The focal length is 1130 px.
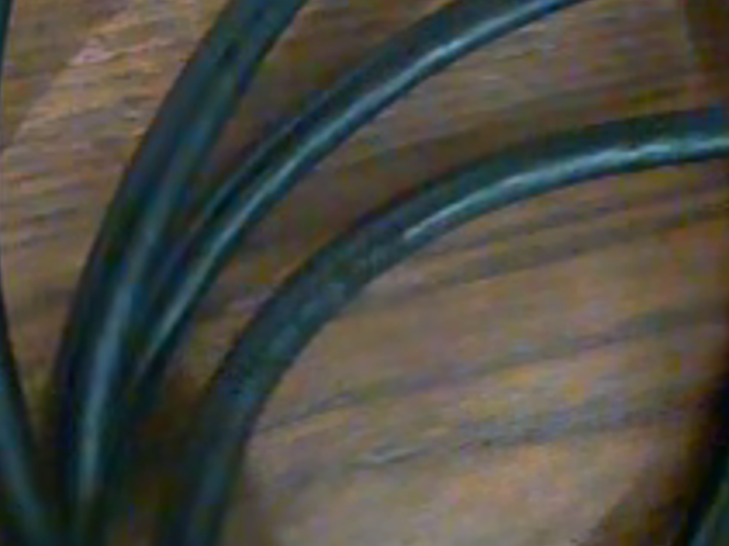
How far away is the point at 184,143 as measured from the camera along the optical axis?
10.4 centimetres

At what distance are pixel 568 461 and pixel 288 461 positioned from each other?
0.031 m

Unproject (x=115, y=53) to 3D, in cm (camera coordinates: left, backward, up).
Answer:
(2.5, -10.9, 2.2)

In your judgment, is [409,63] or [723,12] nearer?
[409,63]

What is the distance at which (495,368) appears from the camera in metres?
0.121

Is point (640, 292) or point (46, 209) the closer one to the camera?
point (46, 209)

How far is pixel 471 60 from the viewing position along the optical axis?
0.123 metres

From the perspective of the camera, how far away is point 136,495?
0.347 ft

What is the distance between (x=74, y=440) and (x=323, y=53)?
47 millimetres

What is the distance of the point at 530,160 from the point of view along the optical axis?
11.7 centimetres

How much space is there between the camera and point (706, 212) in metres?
0.132

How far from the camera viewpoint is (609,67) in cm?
12.9

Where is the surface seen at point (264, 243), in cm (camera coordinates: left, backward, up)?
(1.0, -11.2, 0.3)

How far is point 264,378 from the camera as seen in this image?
10.6cm

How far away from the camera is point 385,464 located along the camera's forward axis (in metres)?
0.116

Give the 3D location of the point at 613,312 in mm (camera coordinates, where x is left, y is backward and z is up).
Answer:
(-27, -126, -4)

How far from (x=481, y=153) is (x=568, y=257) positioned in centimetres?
1.5

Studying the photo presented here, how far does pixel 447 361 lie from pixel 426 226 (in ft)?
0.050

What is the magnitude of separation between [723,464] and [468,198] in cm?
4.2

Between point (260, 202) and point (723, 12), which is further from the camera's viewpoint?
point (723, 12)

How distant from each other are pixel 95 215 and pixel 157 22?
0.021m
